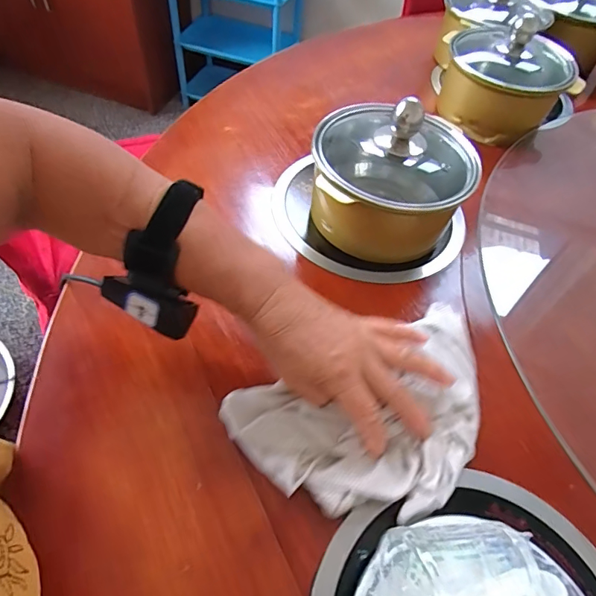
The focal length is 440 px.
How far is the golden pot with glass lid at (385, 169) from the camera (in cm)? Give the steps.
Endpoints: (313, 178), (481, 177)
Physical size ~ 17.2 cm
Size in the image = sqrt((481 - 313)**2 + (178 - 177)**2) = 168 px
Distance = focal length * physical size / size in the image = 440 * 17.2 / 168 = 45.0 cm
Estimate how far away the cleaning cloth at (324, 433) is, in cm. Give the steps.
Endpoints: (231, 439), (469, 335)
Physical size ~ 20.1 cm
Size in the image = sqrt((469 - 231)**2 + (439 - 335)**2) = 260 px
Distance = focal length * physical size / size in the image = 440 * 20.1 / 260 = 34.0 cm
